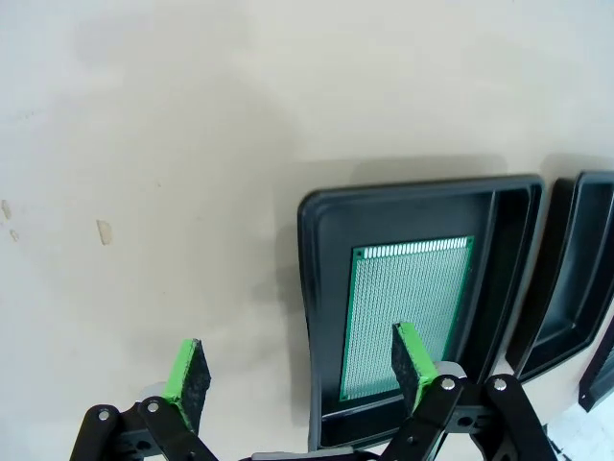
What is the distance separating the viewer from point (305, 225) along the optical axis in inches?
5.06

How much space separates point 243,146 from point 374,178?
6.4 cm

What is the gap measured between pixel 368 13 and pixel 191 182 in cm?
11.0

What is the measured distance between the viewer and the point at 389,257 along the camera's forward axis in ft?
0.60

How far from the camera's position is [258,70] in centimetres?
13.2

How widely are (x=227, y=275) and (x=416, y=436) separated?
0.12 meters

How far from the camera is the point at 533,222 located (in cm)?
16.3

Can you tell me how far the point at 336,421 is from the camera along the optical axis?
0.22 metres

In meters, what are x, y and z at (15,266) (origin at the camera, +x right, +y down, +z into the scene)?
(-0.150, 0.016, 0.133)

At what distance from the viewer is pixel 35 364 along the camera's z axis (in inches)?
6.11

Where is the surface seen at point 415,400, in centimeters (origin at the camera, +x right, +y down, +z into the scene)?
(3.7, 5.6, 10.5)

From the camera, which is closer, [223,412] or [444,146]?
[444,146]

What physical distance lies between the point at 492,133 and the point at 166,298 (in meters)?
0.20

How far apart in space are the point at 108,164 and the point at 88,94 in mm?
32

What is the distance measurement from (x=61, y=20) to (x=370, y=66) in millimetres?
140

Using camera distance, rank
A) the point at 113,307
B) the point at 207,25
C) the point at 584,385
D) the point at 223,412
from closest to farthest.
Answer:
1. the point at 207,25
2. the point at 113,307
3. the point at 223,412
4. the point at 584,385

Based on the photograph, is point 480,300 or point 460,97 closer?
point 460,97

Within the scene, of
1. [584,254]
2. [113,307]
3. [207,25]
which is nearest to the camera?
[207,25]

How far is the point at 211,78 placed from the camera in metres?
0.13

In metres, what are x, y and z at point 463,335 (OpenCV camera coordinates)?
(0.113, 0.072, 0.225)

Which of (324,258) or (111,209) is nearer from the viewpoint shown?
(111,209)

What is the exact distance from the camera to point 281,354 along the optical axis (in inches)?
7.59

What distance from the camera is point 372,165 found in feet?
0.53
